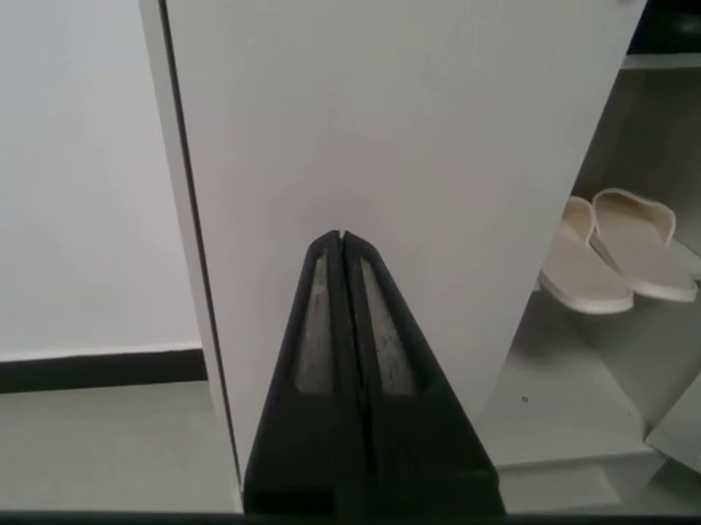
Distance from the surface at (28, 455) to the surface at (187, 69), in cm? roughly 56.3cm
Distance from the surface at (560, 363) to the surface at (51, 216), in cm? roughly 56.4cm
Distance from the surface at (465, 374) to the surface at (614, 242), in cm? roughly 17.5cm
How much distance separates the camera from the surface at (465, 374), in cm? roughly 35.5cm
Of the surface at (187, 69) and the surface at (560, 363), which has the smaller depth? the surface at (187, 69)
